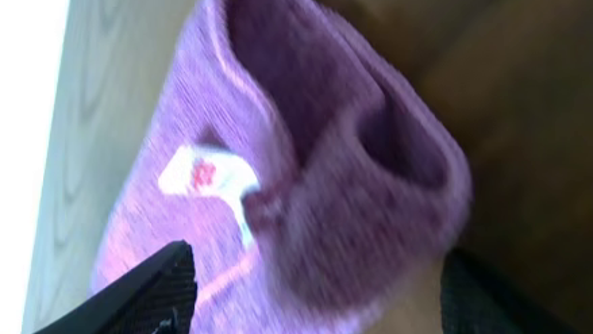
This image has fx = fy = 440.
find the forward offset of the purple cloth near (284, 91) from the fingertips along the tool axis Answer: Approximately 3.4 centimeters.
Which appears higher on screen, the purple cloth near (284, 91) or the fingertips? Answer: The purple cloth near (284, 91).
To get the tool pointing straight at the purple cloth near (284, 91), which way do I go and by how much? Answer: 0.9 centimeters to the left, 3.1 centimeters up.
